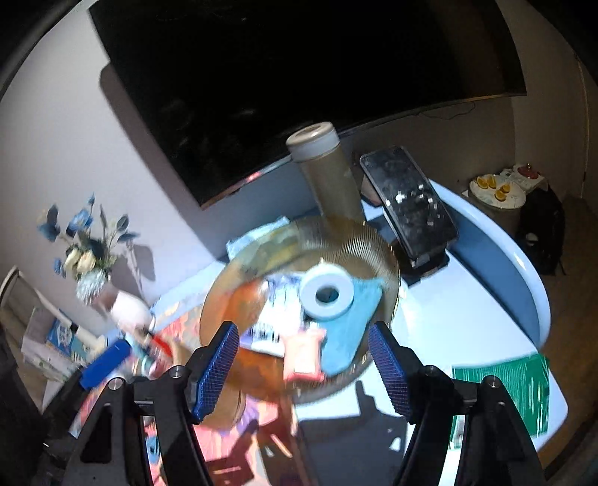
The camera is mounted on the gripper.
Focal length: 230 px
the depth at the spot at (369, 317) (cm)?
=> The depth is 24.5 cm.
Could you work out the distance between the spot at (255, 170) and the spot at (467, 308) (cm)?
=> The distance is about 37.1 cm.
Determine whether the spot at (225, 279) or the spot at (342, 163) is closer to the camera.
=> The nearer one is the spot at (342, 163).
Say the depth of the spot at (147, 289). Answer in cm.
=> The depth is 55.0 cm.
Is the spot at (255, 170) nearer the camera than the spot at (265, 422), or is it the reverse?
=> That's the spot at (265, 422).
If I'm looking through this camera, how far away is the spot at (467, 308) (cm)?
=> The camera is 23.3 cm from the spot at (467, 308).
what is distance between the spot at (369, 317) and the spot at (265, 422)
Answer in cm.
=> Around 18.2 cm, point to point.
